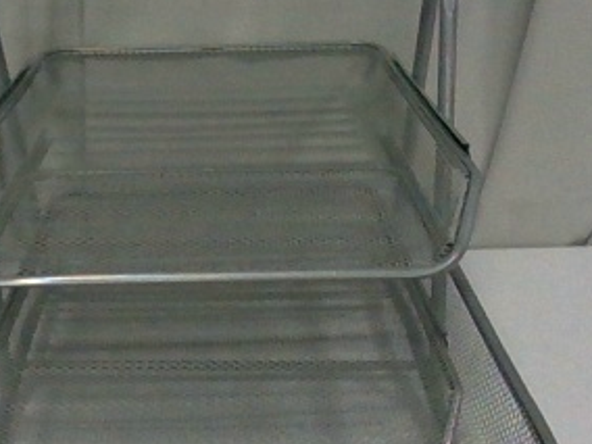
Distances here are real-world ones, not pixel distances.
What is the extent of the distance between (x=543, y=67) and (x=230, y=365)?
1.081 ft

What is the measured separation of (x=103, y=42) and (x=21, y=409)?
0.282 meters

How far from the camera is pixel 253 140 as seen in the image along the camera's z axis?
683 millimetres

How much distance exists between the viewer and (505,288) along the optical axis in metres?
0.704

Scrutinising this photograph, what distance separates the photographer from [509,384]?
0.347 meters

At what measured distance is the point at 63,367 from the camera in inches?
22.33

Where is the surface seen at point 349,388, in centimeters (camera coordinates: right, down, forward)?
(3.6, 11.4, 56.6)

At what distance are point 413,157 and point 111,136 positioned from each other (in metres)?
0.261

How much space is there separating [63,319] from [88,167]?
129mm

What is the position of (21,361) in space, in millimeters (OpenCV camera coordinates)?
(-178, 90, 518)

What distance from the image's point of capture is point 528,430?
1.070ft

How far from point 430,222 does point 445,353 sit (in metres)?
0.068

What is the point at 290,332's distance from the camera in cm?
62.7

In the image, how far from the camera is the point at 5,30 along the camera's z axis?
0.616 metres

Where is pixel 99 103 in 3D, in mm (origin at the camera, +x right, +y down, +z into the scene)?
(-155, -93, 654)

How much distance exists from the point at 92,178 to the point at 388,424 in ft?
0.996

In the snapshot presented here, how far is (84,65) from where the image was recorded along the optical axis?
63.8 cm

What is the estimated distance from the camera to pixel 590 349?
62.9cm
